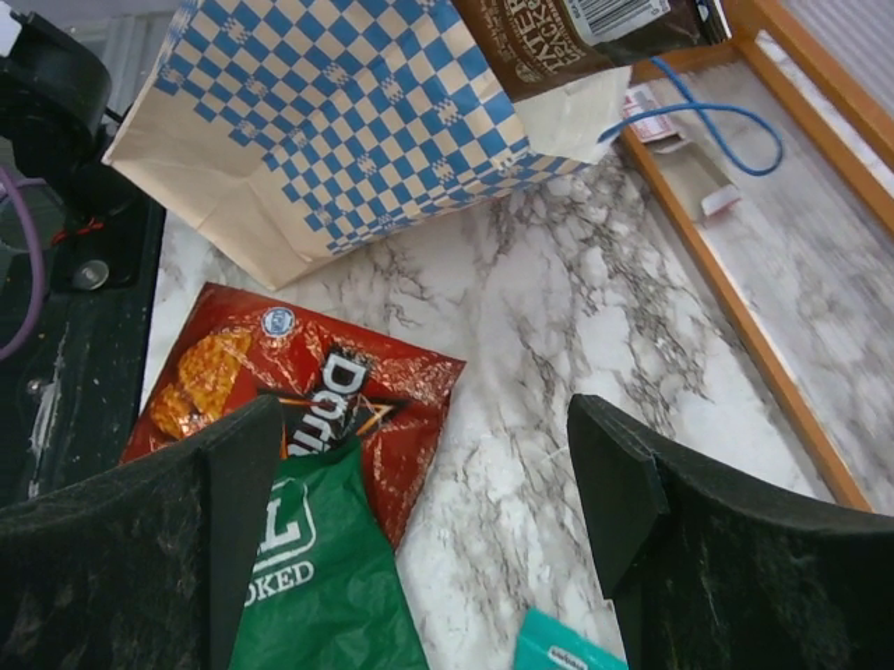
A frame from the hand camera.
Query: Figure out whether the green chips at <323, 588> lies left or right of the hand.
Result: left
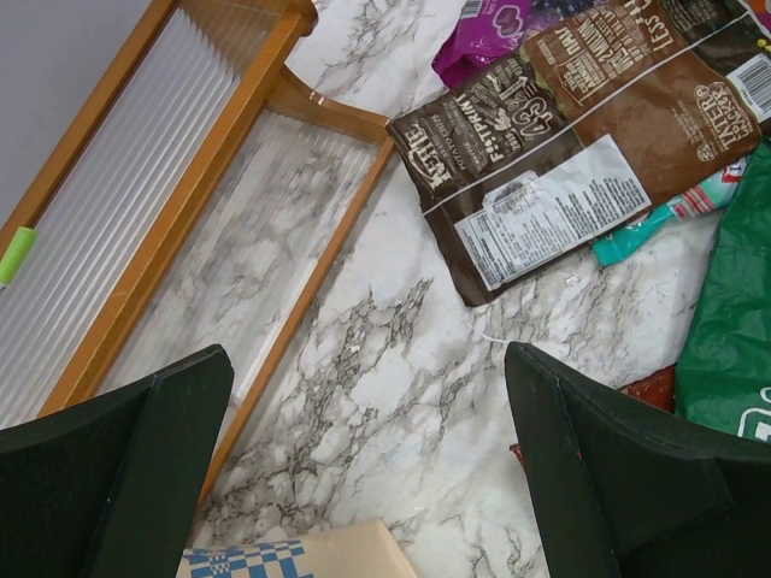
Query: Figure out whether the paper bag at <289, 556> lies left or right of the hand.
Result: left
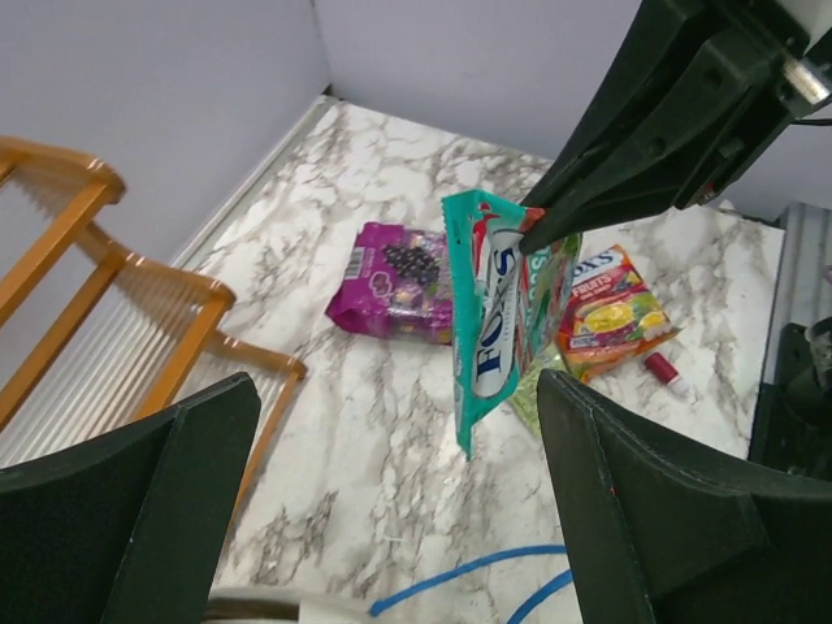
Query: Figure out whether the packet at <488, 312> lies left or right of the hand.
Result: right
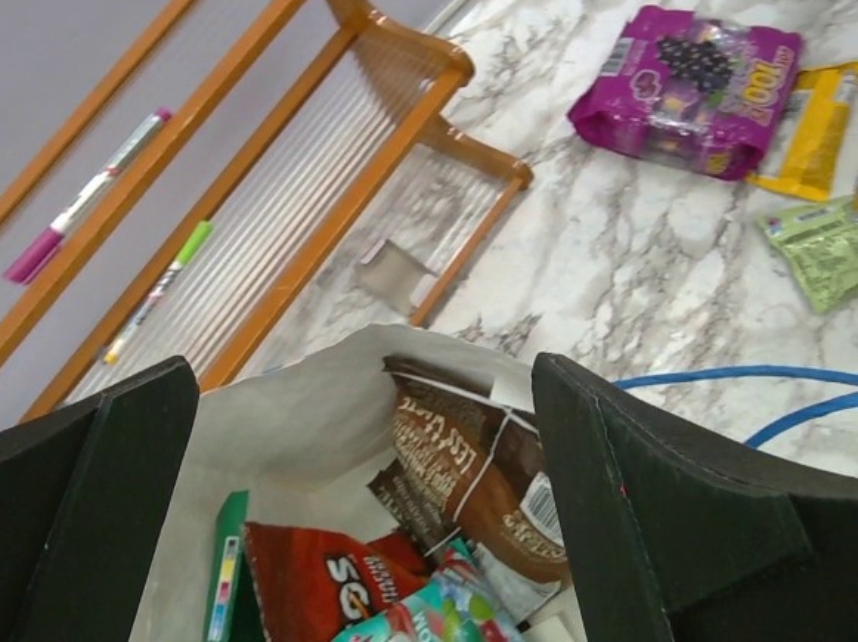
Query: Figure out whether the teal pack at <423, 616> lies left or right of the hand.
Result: right
